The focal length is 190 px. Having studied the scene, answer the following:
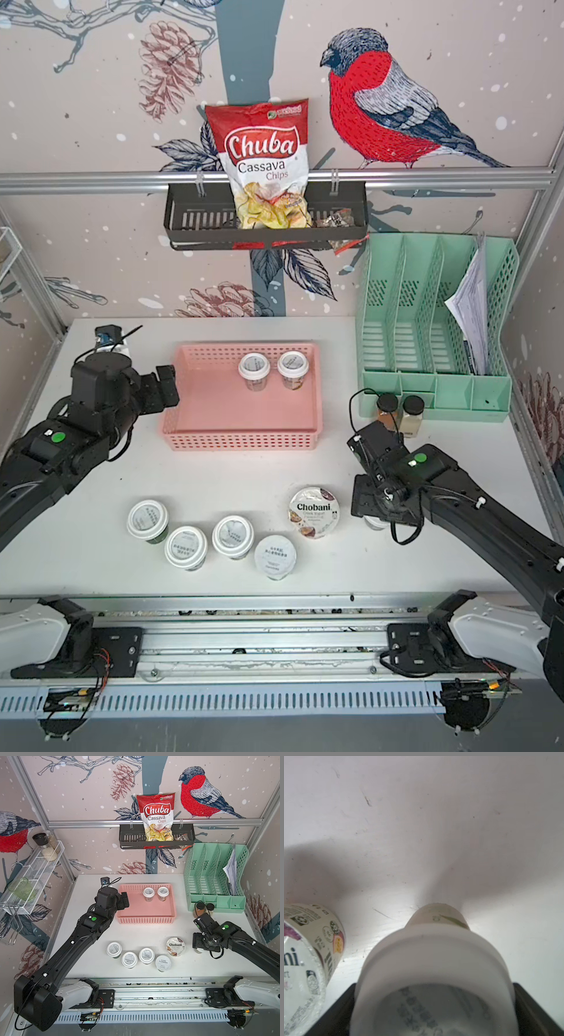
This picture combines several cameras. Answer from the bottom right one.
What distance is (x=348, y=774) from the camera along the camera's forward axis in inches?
5.98

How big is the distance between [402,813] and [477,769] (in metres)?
0.066

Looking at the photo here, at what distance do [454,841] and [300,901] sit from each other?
14.4 centimetres

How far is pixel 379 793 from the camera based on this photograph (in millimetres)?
154

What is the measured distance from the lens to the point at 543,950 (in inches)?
6.96

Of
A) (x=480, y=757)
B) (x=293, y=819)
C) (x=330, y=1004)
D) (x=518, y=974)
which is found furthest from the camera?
(x=330, y=1004)

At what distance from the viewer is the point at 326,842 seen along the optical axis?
0.167m

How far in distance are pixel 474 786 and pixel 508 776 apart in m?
0.027

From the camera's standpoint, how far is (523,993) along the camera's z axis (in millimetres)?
79

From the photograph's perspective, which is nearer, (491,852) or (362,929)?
(491,852)

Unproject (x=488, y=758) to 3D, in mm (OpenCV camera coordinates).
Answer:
(50, -99, 141)

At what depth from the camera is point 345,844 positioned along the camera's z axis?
16.6cm

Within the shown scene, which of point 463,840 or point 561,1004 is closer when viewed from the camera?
point 463,840

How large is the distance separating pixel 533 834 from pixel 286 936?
19.1 cm

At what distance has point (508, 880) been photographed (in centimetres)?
16.3

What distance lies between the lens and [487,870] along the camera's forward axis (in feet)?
0.534

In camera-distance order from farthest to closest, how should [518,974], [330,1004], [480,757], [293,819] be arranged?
[330,1004] > [518,974] > [293,819] > [480,757]

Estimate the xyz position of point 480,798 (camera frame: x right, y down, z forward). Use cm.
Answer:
(4.5, -7.3, 14.9)

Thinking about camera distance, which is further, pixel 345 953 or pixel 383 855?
pixel 345 953

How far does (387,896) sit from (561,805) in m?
0.158

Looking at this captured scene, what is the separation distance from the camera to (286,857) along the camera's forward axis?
172 millimetres

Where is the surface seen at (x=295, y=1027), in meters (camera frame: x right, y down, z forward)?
(-0.088, 0.084, 0.145)
